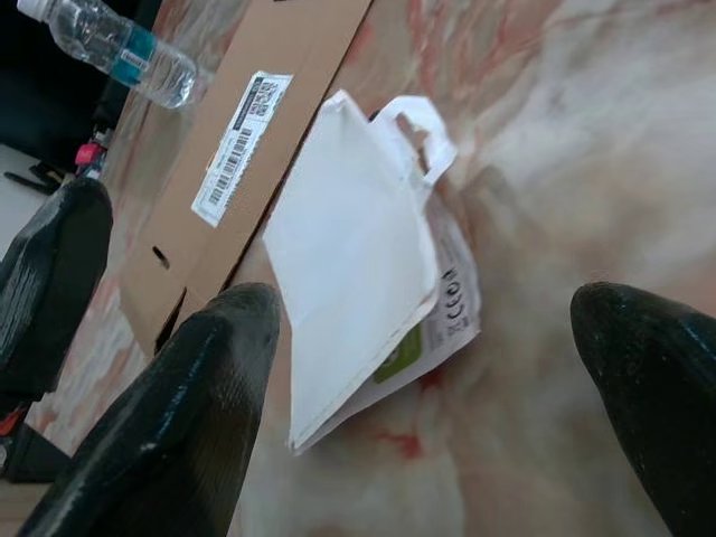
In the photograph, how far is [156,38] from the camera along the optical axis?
1.369ft

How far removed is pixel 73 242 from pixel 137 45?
0.319 meters

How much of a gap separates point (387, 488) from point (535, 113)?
0.130 meters

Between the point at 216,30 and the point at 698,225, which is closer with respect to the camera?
the point at 698,225

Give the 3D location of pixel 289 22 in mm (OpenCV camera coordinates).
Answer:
(-43, -151, 284)

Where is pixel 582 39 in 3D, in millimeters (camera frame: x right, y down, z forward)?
(73, -72, 147)

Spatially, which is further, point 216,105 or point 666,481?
point 216,105

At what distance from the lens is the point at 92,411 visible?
1.150 ft

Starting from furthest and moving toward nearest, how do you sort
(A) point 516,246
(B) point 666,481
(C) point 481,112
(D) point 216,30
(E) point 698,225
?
(D) point 216,30 > (C) point 481,112 > (A) point 516,246 > (E) point 698,225 > (B) point 666,481

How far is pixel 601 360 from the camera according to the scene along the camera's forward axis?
3.49 inches

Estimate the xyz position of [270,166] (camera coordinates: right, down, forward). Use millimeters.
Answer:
(-49, -54, 254)

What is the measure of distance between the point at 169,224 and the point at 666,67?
292 mm

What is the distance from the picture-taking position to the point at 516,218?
14.2cm

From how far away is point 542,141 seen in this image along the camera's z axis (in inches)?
5.70

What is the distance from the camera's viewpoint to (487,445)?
0.125 metres

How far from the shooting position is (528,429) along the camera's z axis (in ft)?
0.390

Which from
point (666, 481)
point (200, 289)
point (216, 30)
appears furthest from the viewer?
point (216, 30)

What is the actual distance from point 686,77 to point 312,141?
11.8 cm

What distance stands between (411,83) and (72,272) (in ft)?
0.507

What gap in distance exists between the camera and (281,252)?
197mm

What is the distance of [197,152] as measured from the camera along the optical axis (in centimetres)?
32.3

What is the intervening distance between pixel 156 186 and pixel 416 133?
0.340 m

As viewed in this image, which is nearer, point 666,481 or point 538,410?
point 666,481
